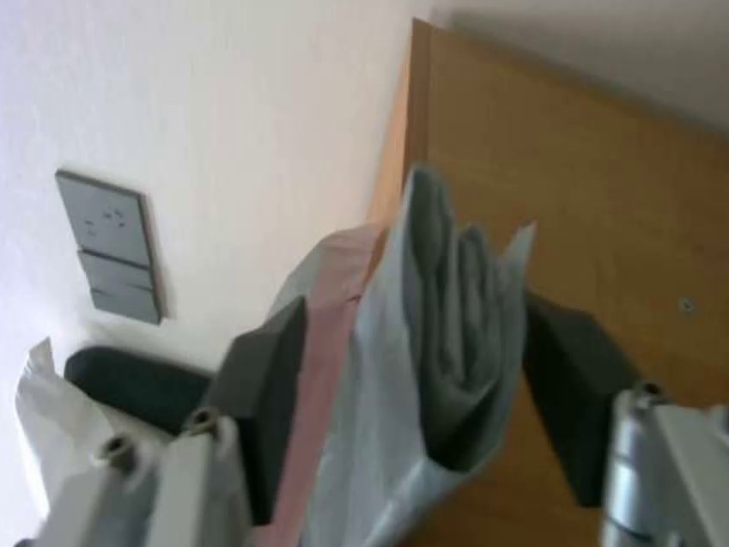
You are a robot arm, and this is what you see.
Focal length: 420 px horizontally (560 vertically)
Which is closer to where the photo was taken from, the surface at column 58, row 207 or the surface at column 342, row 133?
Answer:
surface at column 342, row 133
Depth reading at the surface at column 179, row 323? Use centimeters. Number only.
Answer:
57.7
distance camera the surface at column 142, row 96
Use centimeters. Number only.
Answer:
38.6
